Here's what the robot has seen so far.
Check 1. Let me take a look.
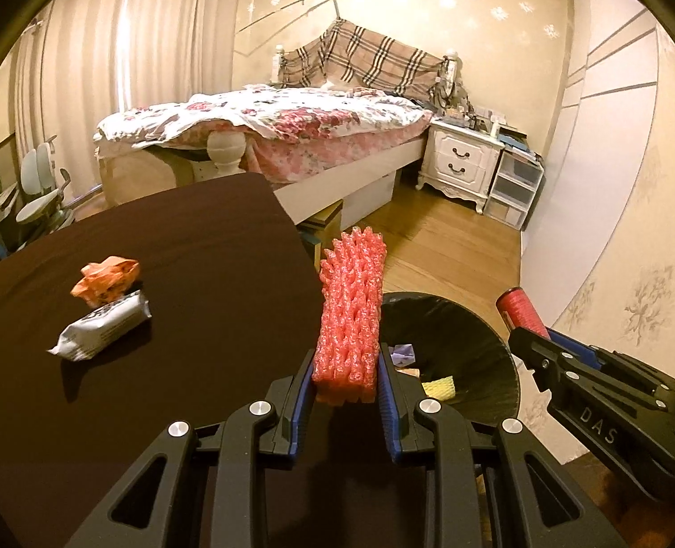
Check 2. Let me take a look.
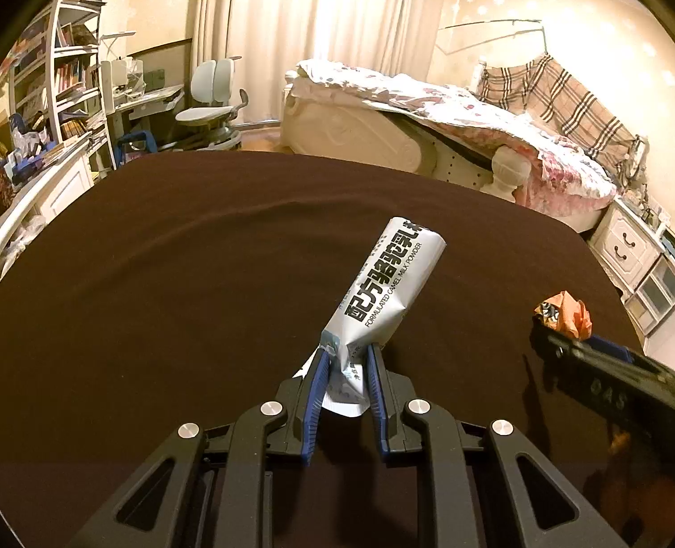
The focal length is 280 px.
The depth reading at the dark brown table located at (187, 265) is 0.18 metres.
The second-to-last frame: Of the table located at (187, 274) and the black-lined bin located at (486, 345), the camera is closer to the table.
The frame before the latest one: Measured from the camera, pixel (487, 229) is 1.59 metres away.
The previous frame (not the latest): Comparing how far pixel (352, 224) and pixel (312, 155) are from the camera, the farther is pixel (352, 224).
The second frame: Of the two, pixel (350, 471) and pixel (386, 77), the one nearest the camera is pixel (350, 471).
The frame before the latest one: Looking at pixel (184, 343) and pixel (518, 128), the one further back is pixel (518, 128).
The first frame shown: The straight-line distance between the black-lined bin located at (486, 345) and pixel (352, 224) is 1.13 metres.
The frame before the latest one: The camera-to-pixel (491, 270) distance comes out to 1.24 metres.
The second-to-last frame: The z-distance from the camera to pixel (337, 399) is 0.10 metres.
